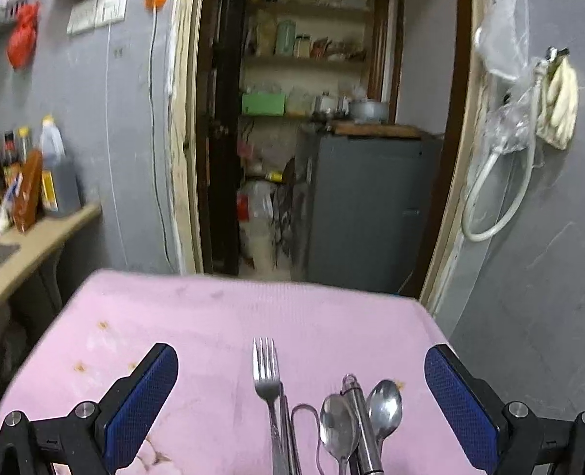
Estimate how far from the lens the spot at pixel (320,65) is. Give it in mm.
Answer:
Roughly 1675 millimeters.
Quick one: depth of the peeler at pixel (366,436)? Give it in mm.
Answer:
It's 195 millimeters away.
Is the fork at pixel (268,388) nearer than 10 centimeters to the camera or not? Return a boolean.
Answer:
false
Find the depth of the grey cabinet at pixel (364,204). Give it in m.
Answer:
Around 1.055 meters.
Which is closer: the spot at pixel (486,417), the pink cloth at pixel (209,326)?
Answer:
Looks like the spot at pixel (486,417).
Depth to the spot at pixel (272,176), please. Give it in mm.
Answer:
1814 millimeters, roughly.
